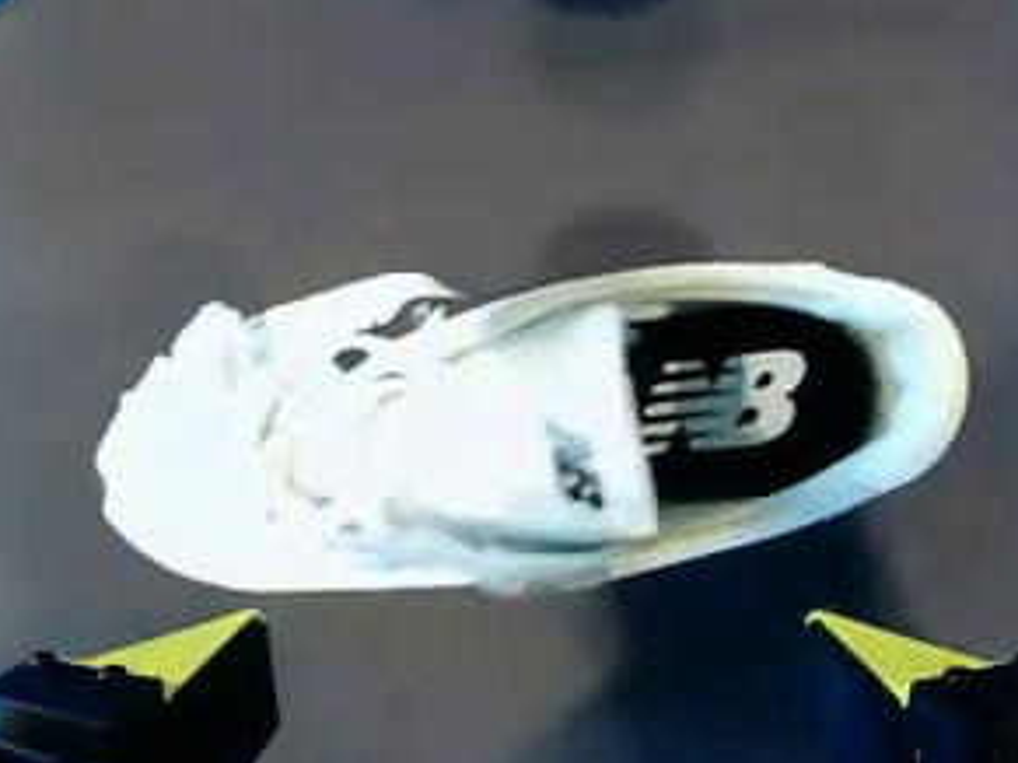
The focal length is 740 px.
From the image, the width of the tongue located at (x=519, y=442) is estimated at 5.0 cm.
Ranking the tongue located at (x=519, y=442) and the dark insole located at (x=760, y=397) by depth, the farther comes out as the dark insole.
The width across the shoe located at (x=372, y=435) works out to 7.4 cm.
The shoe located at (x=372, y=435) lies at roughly 19.6 cm from the camera.
